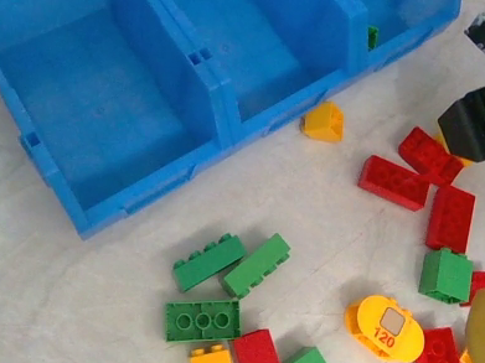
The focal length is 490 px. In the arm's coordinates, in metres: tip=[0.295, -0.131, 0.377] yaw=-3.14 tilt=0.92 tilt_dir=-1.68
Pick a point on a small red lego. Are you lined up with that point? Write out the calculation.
Small red lego: pixel (449, 223)
Where the gripper would land if lowered straight down: (159, 357)
Error right in the image ≈ 0.275 m
Error up in the image ≈ 0.118 m
Image right, in the arm's axes = (cos(yaw), sin(yaw)) = (cos(-3.14), sin(-3.14)) = (-1.000, -0.002)
Image up, in the arm's axes = (-sin(yaw), cos(yaw)) = (0.002, -1.000)
Move = error right × image right + error up × image up = 0.275 × (-1.000, -0.002) + 0.118 × (0.002, -1.000) = (-0.275, -0.119) m
New position = tip + move = (0.295, -0.131) + (-0.275, -0.119) = (0.020, -0.250) m
Length of the move = √((-0.275)² + (-0.119)²) = 0.300 m
Lined up (within 0.02 m)? 0.300 ≥ 0.02, so no
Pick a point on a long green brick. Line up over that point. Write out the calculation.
Long green brick: pixel (192, 270)
Where the gripper would land if lowered straight down: (159, 357)
Error right in the image ≈ 0.024 m
Error up in the image ≈ 0.067 m
Image right, in the arm's axes = (cos(yaw), sin(yaw)) = (cos(-3.14), sin(-3.14)) = (-1.000, -0.002)
Image up, in the arm's axes = (-sin(yaw), cos(yaw)) = (0.002, -1.000)
Move = error right × image right + error up × image up = 0.024 × (-1.000, -0.002) + 0.067 × (0.002, -1.000) = (-0.024, -0.067) m
New position = tip + move = (0.295, -0.131) + (-0.024, -0.067) = (0.271, -0.198) m
Length of the move = √((-0.024)² + (-0.067)²) = 0.071 m
Already lined up (within 0.02 m)? 0.071 ≥ 0.02, so no
